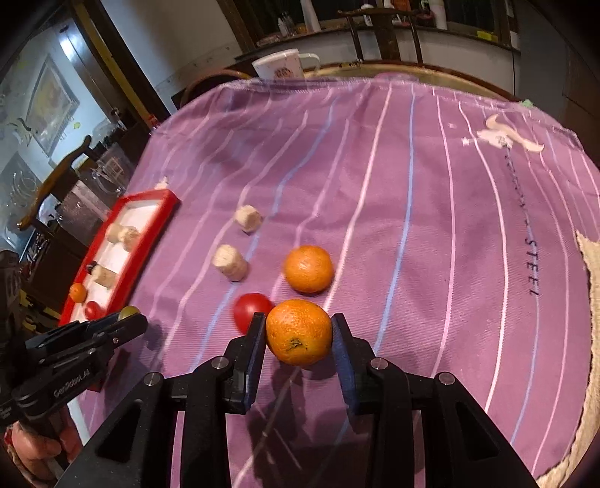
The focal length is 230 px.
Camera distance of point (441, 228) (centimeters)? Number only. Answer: 16.0
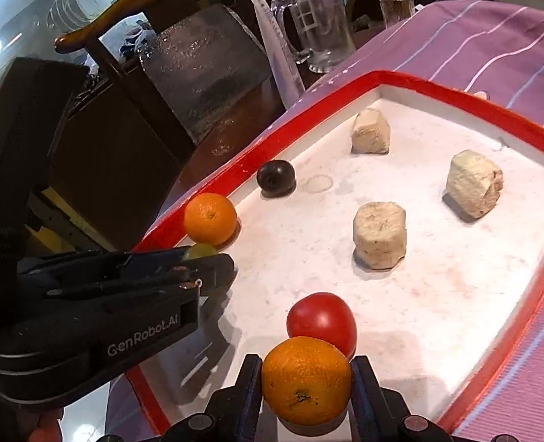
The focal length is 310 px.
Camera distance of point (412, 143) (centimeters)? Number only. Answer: 21.6
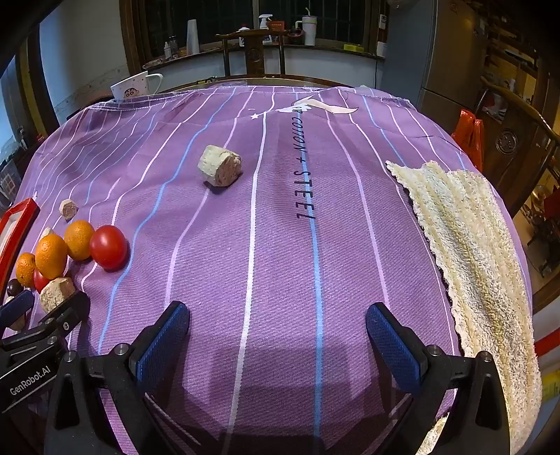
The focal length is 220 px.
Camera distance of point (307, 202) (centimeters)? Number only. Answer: 15.8
